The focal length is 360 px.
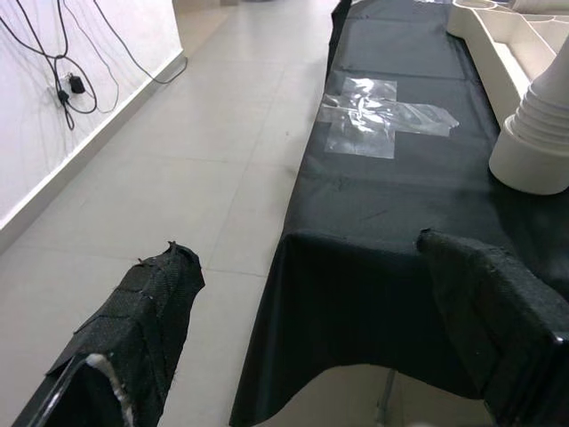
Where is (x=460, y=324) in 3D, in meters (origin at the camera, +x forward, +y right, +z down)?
(0.083, 0.039, 0.025)

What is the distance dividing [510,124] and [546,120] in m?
0.03

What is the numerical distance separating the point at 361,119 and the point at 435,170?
3.40 inches

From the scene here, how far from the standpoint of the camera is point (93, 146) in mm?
1426

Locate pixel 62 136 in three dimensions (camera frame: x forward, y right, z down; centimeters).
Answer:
(127.4, -80.2, -28.0)

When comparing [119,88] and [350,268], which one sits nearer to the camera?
[350,268]

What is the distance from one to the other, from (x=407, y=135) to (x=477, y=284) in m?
0.24

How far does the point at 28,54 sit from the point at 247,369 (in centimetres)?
130.9

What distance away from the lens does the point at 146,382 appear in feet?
0.23

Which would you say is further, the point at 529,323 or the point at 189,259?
the point at 189,259

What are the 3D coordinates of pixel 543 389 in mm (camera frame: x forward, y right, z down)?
(61, 43, 29)

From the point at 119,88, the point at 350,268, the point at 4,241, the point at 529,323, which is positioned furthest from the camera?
the point at 119,88

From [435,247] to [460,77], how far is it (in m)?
0.35

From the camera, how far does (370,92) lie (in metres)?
0.35

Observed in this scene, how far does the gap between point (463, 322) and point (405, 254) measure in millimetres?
122

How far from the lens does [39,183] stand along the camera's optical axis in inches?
47.52

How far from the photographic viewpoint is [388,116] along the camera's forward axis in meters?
0.32

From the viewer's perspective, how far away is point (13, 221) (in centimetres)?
111.7

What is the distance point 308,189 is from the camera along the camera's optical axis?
244 mm

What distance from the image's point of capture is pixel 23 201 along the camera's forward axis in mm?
1150

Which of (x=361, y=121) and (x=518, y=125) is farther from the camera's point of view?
(x=361, y=121)

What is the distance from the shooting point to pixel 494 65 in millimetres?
342

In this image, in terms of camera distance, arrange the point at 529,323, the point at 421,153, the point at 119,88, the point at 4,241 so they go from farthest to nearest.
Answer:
1. the point at 119,88
2. the point at 4,241
3. the point at 421,153
4. the point at 529,323
